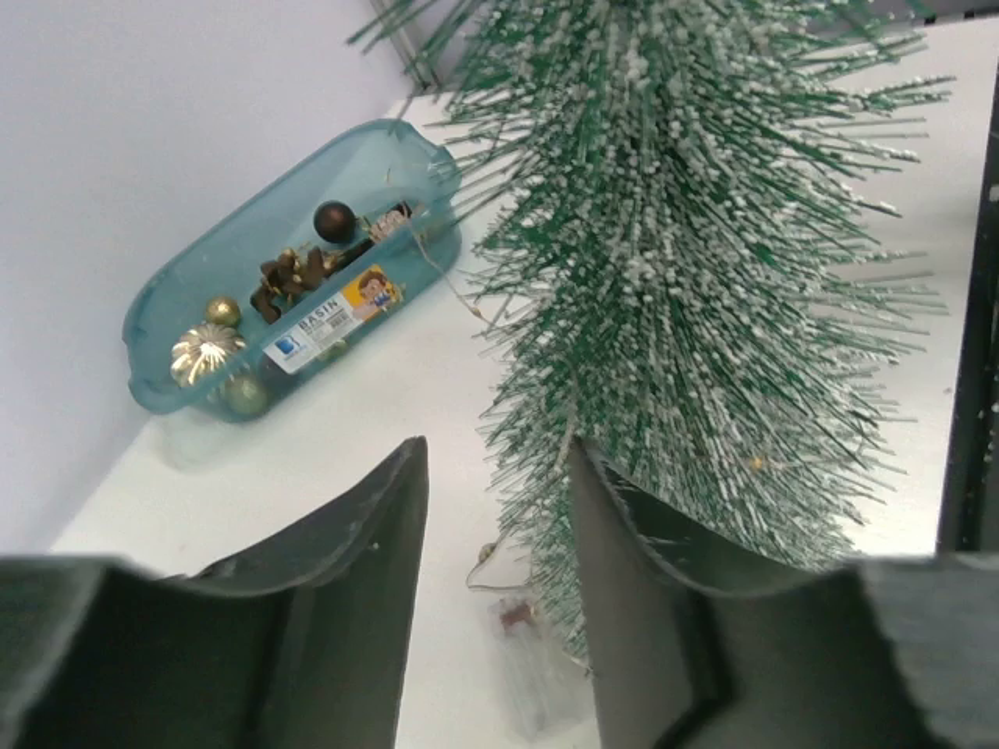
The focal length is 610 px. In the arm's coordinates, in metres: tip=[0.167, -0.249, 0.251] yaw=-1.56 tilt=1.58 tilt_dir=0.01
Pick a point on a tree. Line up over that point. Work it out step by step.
Tree: pixel (675, 144)
Where the gripper would land: (682, 681)
Offset right in the picture ≈ 0.058 m
Offset up in the picture ≈ 0.021 m
Picture right, in the arm's axes = (cos(yaw), sin(yaw)) = (cos(-1.56), sin(-1.56)) = (0.011, -1.000)
Picture up, in the arm's axes = (-sin(yaw), cos(yaw)) = (1.000, 0.011)
Move = offset right × picture right + offset up × picture up = 0.058 × (0.011, -1.000) + 0.021 × (1.000, 0.011) = (0.022, -0.058) m
New position = tip + move = (0.167, -0.249) + (0.022, -0.058) = (0.189, -0.307) m
Length of the move = √(0.022² + (-0.058)²) = 0.062 m
Lined up before the move (within 0.02 m)? 0.062 ≥ 0.02, so no
